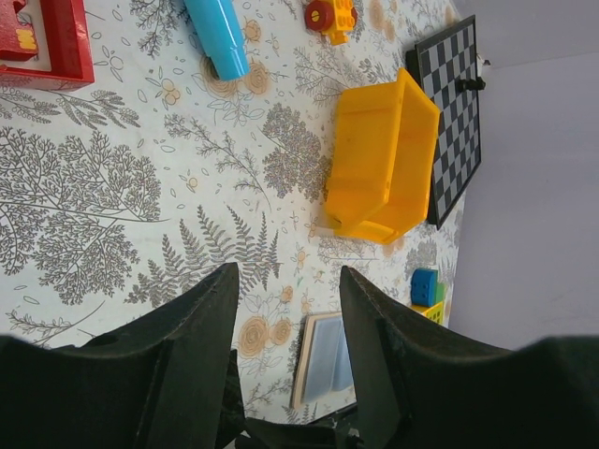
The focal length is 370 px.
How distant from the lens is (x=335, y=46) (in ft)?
1.344

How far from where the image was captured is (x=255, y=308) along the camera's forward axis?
1.147 ft

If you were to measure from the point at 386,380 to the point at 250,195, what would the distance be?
0.267 meters

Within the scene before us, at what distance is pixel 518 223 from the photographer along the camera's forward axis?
811mm

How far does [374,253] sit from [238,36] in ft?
1.154

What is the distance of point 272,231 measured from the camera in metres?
0.359

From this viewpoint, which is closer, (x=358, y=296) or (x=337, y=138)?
(x=358, y=296)

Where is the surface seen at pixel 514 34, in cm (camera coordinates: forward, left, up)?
(75.9, -46.5, 40.6)

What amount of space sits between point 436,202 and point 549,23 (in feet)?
1.436

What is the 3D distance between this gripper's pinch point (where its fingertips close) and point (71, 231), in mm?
152

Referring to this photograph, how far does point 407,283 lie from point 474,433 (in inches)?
23.98

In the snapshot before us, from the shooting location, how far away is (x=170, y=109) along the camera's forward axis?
26.4 centimetres

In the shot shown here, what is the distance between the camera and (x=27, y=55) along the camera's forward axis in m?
0.180

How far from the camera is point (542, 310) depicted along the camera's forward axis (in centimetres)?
76.6

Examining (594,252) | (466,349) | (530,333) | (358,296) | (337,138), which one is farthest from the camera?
(530,333)

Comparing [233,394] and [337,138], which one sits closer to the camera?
[233,394]

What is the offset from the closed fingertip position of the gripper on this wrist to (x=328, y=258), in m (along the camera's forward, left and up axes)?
(0.288, -0.045, -0.019)

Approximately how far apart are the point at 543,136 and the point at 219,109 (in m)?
0.806

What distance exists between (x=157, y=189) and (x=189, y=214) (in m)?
0.033

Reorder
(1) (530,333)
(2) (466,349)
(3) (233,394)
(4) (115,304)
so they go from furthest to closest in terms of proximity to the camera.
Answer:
(1) (530,333) > (3) (233,394) > (4) (115,304) > (2) (466,349)

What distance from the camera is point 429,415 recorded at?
0.060m

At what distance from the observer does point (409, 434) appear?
7.0cm

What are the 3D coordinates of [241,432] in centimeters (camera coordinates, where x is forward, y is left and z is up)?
(31.7, 4.4, -17.9)

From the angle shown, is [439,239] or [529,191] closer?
[439,239]

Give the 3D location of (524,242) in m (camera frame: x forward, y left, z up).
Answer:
(0.799, -0.510, -0.033)

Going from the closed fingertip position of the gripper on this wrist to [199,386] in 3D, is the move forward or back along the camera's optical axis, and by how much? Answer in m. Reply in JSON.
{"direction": "back", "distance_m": 0.061}

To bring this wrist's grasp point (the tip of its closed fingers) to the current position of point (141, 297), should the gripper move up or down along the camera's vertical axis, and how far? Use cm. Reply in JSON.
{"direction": "down", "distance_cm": 3.2}
